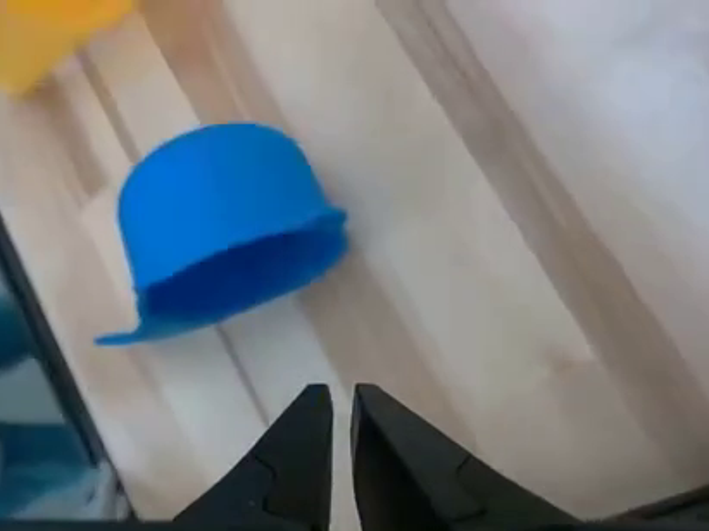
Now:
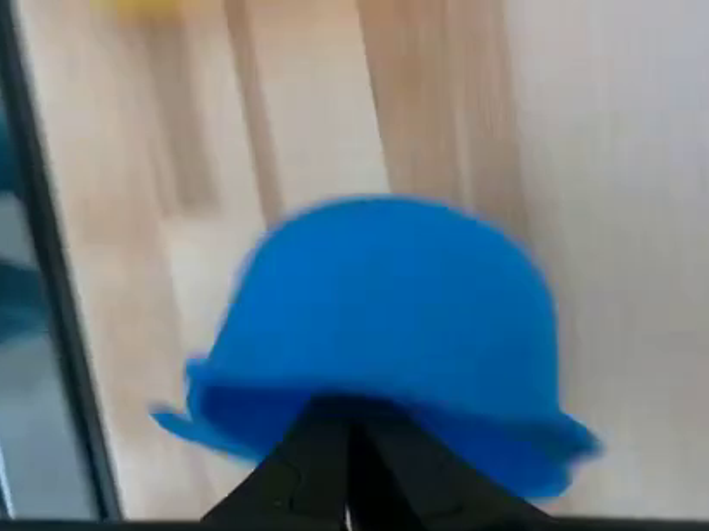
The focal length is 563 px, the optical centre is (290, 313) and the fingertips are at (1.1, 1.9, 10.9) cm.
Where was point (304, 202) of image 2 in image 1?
[151, 148]
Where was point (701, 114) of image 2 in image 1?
out of view
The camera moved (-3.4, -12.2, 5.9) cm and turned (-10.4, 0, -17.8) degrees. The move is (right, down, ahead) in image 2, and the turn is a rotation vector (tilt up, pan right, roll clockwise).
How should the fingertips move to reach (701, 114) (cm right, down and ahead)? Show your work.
In image 1: out of view, so can't triangulate
Estimated depth ≈ 12.9 cm
Right of the camera = (x - centre x) × depth / focal length = (701 - 290) × 12.9 / 563 = 9.4 cm
Down from the camera = (y - centre y) × depth / focal length = (114 - 313) × 12.9 / 563 = -4.6 cm
Offset = (right, down, depth) - fingertips = (9.4, -4.6, 12.9) - (1.1, 1.9, 10.9) = (8.3, -6.5, 2.0) cm
Between the fingers? no
